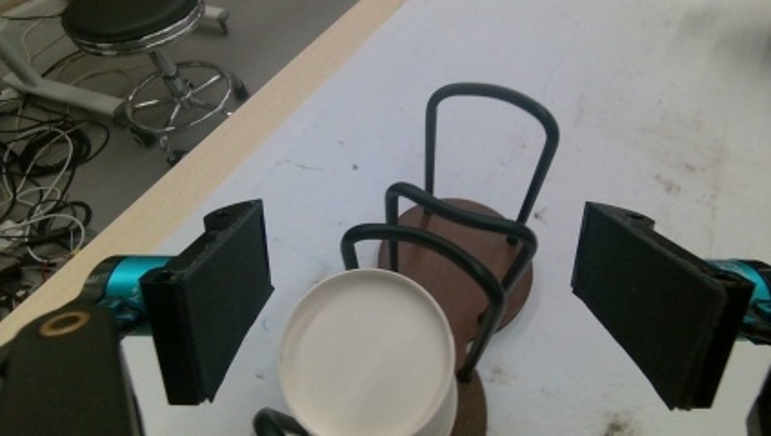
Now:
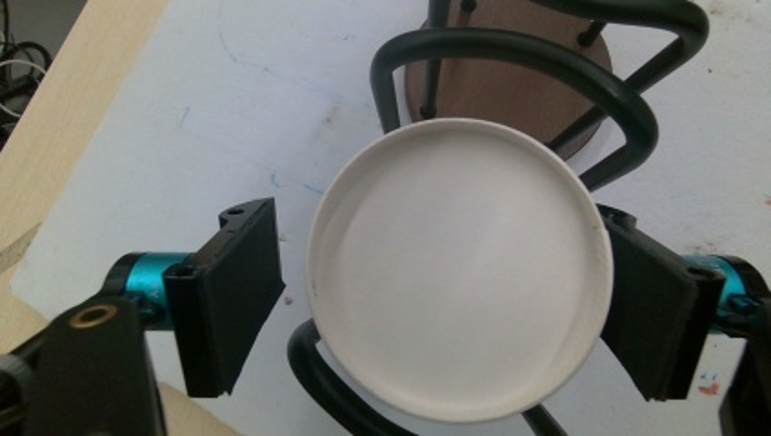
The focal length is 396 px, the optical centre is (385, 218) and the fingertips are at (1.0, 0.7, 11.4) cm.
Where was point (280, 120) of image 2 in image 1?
[279, 278]
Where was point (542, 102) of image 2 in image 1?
[472, 286]
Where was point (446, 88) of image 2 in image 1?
[406, 266]
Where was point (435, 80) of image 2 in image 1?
[395, 258]
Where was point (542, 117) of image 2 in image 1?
[474, 298]
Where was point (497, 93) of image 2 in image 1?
[444, 275]
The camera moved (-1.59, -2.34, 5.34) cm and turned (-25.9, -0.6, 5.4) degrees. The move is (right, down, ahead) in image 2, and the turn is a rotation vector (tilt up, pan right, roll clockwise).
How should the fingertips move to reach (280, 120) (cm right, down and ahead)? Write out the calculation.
In image 1: (279, 278)
Lens distortion: small
Without the rotation = (279, 278) rotated by (25.9, 0.6, -5.4) degrees = (278, 105)
Disparity in y = 105 − 120 = -15 px
Pixels from centre = 105 − 218 = -113 px
Depth = (focal length × move down − pixels from centre × move ahead) ÷ disparity = (396 × (-2.34) − (-113) × 5.34) ÷ (-15) = (-926.64 − (-603.42)) ÷ (-15) = -323.22 ÷ (-15) = 21.5 cm
Right of the camera = (x − centre x) × depth ÷ focal length = (280 − 385) × 21.5 ÷ 396 = -5.7 cm
Down from the camera = (y − centre y) × depth ÷ focal length = (120 − 218) × 21.5 ÷ 396 = -5.3 cm
Offset = (right, down, depth) − fingertips = (-5.7, -5.3, 21.5) − (1.0, 0.7, 11.4) = (-6.7, -6.0, 10.1) cm
Is that point where the fingertips would close? no
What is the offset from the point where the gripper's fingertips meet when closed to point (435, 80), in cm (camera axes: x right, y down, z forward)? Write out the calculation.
In image 1: (395, 258)
Lens distortion: small
Without the rotation = (395, 258) rotated by (25.9, 0.6, -5.4) degrees = (395, 72)
Disparity in x = 395 − 435 = -40 px
Pixels from centre = 395 − 385 = 10 px
Depth = (focal length × move right − pixels from centre × move ahead) ÷ disparity = (396 × (-1.59) − 10 × 5.34) ÷ (-40) = (-629.64 − 53.4) ÷ (-40) = -683.04 ÷ (-40) = 17.1 cm
Right of the camera = (x − centre x) × depth ÷ focal length = (435 − 385) × 17.1 ÷ 396 = 2.2 cm
Down from the camera = (y − centre y) × depth ÷ focal length = (80 − 218) × 17.1 ÷ 396 = -6.0 cm
Offset = (right, down, depth) − fingertips = (2.2, -6.0, 17.1) − (1.0, 0.7, 11.4) = (1.2, -6.7, 5.7) cm
Is that point where the fingertips would close? no
